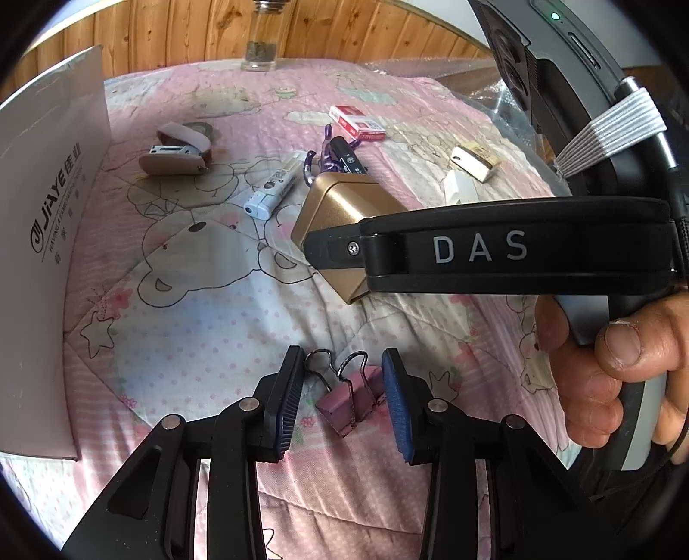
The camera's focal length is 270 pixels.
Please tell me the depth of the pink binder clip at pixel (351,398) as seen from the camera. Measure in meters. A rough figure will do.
That's 0.11 meters.
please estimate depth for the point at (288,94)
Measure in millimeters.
Its depth is about 293 millimeters.
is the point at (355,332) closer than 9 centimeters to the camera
no
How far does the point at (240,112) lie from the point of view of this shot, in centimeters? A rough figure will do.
24 centimeters or so.
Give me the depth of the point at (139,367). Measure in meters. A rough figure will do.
I'd say 0.10 meters.
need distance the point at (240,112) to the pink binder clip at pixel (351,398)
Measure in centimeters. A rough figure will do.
It's about 30 centimeters.
